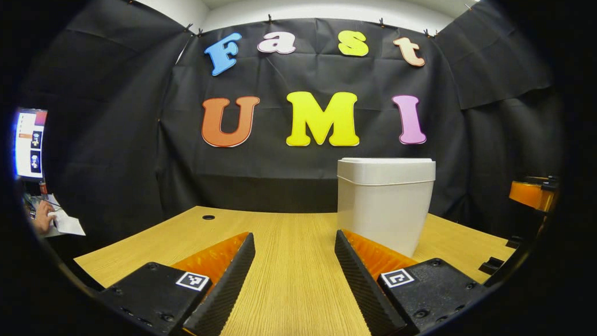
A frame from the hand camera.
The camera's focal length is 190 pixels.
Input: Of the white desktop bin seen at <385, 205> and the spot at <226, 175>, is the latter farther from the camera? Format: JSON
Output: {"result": true}
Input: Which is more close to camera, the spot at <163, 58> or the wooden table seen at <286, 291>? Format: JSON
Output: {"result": "wooden table seen at <286, 291>"}
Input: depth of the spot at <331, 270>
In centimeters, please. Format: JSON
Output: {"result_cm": 34}
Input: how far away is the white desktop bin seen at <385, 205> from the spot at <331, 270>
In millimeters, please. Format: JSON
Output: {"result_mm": 205}
